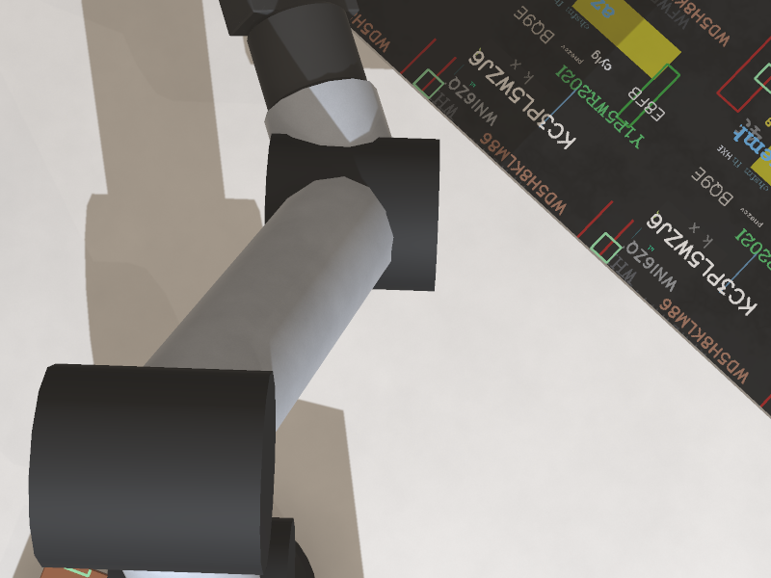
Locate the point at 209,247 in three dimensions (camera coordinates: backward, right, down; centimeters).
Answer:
(-124.1, -11.9, -2.8)

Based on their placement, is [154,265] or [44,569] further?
[154,265]

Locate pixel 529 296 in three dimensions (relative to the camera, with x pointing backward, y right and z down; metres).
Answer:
(-1.235, 0.097, 0.005)

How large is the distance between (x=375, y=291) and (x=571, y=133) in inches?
34.81

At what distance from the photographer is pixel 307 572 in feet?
3.827

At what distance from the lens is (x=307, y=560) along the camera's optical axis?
1178 mm

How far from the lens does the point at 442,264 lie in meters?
1.239

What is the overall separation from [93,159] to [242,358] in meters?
0.441

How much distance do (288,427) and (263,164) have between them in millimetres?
182

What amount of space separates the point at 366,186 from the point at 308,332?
15.2 centimetres

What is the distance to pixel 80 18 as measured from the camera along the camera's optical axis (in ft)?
4.174

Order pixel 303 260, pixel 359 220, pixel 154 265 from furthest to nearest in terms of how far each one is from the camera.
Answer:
pixel 154 265 → pixel 359 220 → pixel 303 260

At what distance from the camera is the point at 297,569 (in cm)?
116.6

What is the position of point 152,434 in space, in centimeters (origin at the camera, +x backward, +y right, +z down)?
(-77.5, -9.9, 6.2)

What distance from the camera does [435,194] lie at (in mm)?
1033

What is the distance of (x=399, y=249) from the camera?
103.7cm

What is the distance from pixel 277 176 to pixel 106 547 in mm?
309

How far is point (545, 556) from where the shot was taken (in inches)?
47.32

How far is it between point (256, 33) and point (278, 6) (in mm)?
20

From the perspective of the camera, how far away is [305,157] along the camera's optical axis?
104.3 cm

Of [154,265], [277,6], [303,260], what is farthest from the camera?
[154,265]

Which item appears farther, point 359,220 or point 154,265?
point 154,265

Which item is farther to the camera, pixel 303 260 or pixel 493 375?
pixel 493 375
